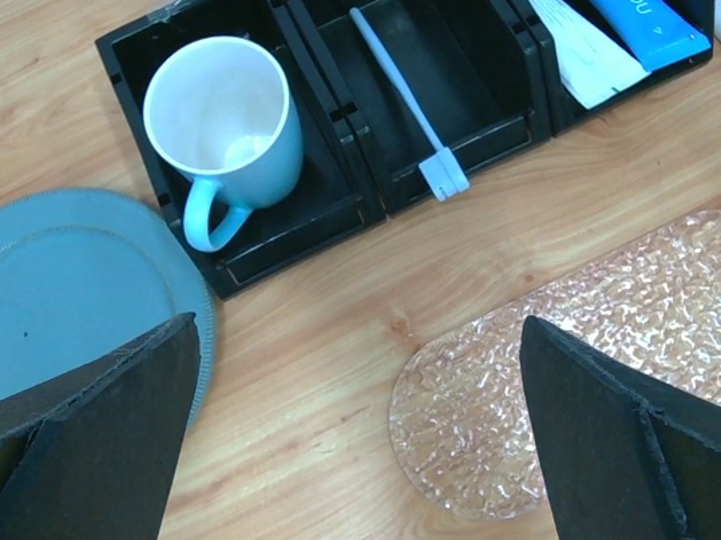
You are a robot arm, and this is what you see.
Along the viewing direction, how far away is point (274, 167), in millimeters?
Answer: About 339 millimeters from the camera.
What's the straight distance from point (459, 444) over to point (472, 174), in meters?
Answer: Roughly 0.174 meters in a straight line.
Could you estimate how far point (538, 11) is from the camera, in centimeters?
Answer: Around 37.5 centimeters.
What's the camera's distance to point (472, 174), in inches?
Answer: Point (472, 174) sits about 14.9 inches away.
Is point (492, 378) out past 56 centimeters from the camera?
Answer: No
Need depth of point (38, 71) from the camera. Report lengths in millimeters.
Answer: 458 millimeters or so.
